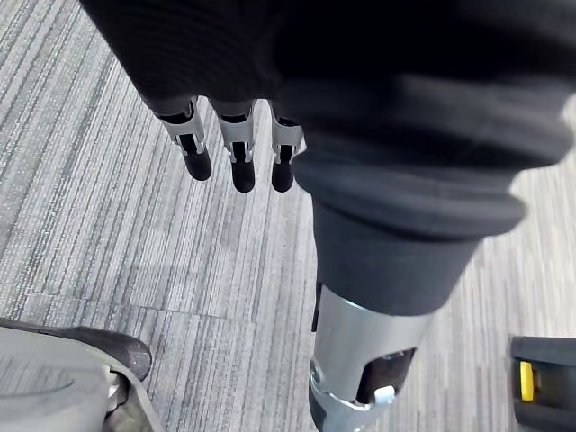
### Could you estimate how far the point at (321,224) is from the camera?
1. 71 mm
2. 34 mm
1. 71 mm

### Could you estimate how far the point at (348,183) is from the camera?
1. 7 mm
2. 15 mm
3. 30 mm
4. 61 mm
4. 61 mm

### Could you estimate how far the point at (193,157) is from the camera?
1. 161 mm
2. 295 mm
1. 161 mm

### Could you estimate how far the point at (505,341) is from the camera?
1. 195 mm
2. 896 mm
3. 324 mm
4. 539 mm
2. 896 mm

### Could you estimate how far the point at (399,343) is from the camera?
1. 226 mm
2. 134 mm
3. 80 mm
3. 80 mm

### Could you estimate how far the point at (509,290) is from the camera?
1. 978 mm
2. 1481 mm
1. 978 mm

